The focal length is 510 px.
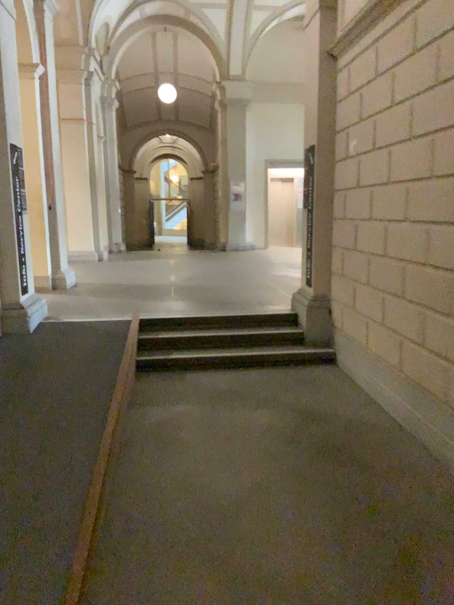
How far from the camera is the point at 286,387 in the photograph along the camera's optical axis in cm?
457

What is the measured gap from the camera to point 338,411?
3990mm

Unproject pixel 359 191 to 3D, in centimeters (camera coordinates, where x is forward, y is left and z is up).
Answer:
(442, -117, 91)

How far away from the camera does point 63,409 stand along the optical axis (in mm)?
3496

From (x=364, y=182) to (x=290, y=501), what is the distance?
8.93 feet

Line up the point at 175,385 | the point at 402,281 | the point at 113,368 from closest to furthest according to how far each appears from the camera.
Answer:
the point at 402,281, the point at 113,368, the point at 175,385

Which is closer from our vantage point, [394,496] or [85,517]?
[85,517]

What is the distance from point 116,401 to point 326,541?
1826 millimetres

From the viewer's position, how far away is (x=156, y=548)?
2.39 m

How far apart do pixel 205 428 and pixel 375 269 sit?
73.4 inches

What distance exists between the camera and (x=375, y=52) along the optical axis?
396 centimetres

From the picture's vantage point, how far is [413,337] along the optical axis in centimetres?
354

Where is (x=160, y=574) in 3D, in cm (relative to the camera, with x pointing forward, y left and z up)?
(223, 29, -123)

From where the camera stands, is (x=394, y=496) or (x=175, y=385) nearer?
(x=394, y=496)

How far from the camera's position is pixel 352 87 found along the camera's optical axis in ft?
14.8

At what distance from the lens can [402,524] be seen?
2553 millimetres

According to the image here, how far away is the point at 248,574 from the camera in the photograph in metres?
2.22

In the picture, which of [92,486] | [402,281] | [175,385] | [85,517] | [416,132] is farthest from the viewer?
[175,385]

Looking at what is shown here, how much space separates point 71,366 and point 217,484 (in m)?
1.88

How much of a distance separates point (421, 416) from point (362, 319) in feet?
3.98

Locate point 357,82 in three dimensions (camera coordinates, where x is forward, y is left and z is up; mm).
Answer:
(4395, -1140, 1855)

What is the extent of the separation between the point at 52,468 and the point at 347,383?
9.32 ft
